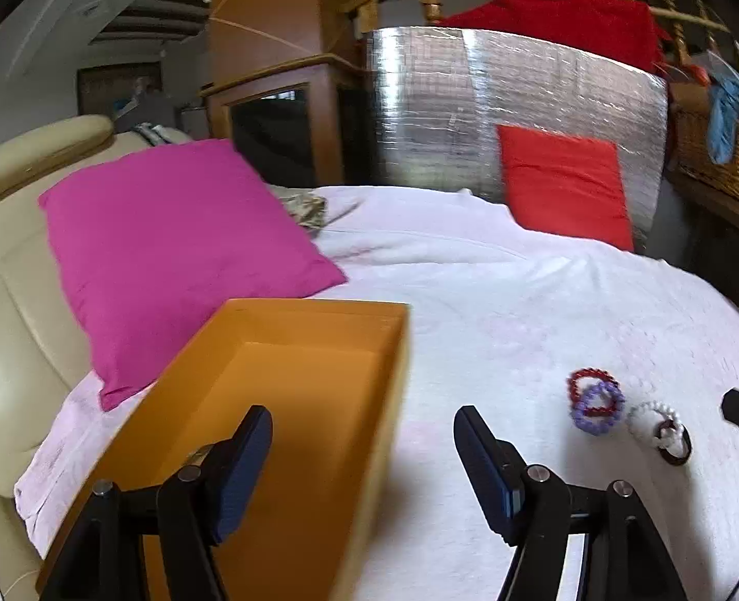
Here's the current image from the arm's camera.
**Question:** Which is at less depth: the silver foil panel at column 464, row 103 or the magenta pillow at column 170, row 243? Answer in a sentence.
**Answer:** The nearer one is the magenta pillow.

**Question:** How distant is the white sheet at column 490, row 294 from the magenta pillow at column 170, row 243? Tell me briefly.
**Answer:** Around 42.5 cm, point to point.

**Question:** If you measured from the camera, would the white sheet at column 490, row 294 or the red cushion at column 568, row 186 be closer? Tell me briefly.
**Answer:** The white sheet, I think.

